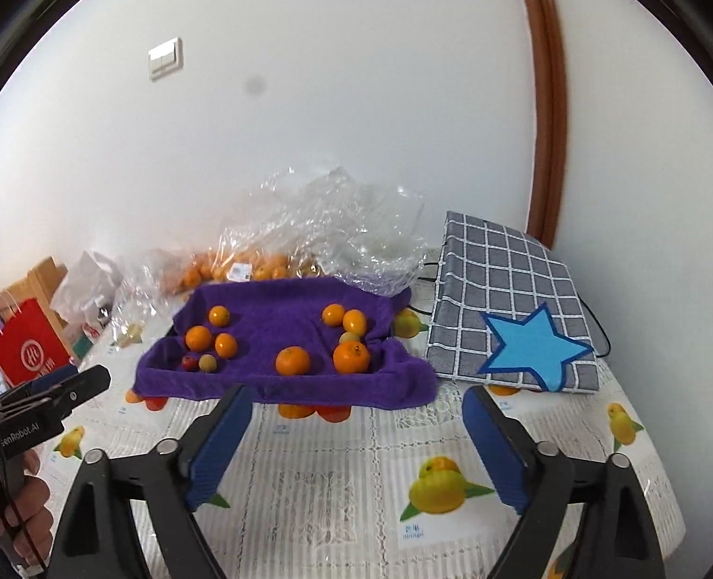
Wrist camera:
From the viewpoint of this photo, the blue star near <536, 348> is 0.313 m away.
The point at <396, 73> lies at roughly 0.444 m from the camera.
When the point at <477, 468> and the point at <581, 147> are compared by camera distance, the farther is the point at <581, 147>.
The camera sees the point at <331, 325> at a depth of 0.400 m.
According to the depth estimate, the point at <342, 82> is 0.454 m from the camera.
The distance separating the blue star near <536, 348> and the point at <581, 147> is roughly 0.428 m.
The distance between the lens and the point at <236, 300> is 0.465 m.
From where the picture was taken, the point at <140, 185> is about 0.525 m away.
